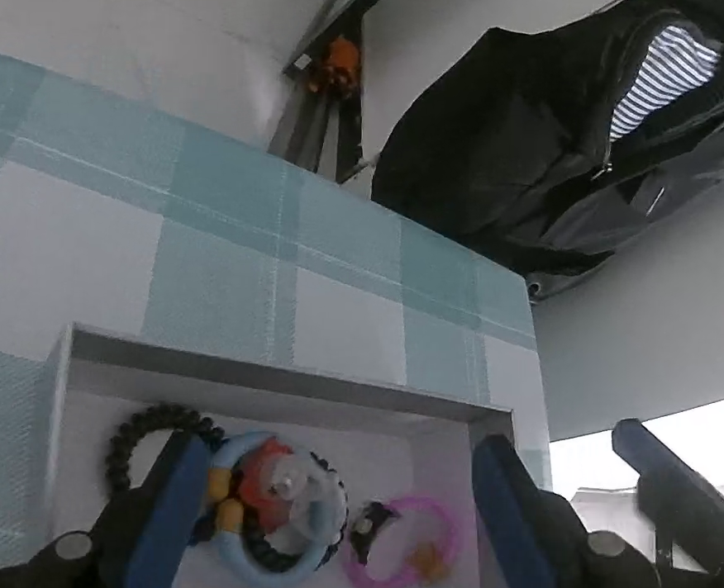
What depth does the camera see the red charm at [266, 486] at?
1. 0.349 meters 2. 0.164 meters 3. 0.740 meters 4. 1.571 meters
2
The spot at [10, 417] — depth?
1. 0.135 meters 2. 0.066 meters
1
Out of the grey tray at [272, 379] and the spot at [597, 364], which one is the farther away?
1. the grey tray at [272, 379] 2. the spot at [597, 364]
2
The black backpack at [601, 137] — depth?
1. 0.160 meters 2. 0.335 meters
2
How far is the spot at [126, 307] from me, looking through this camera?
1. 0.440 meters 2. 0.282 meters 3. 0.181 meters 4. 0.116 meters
3
